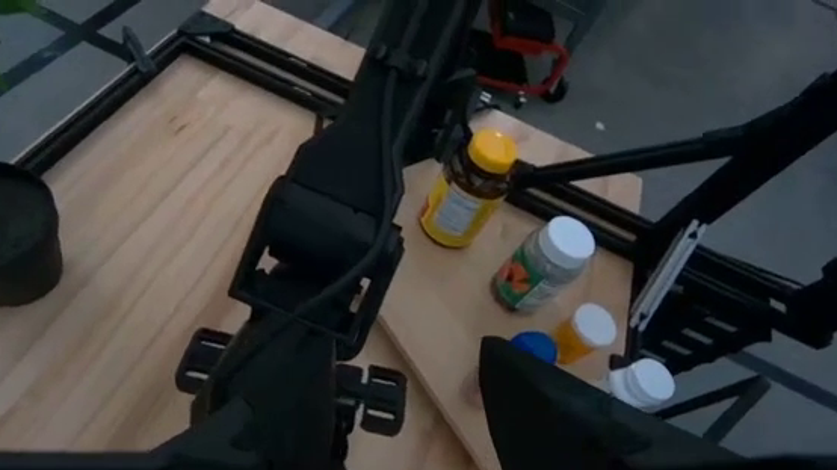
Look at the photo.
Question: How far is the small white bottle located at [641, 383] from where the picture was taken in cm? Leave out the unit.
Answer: 44.0

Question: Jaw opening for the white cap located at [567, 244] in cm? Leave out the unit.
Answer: 4.9

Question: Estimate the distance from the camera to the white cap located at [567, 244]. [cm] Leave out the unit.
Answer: 46.1

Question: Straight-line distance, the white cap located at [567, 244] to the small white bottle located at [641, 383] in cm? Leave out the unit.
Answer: 14.2

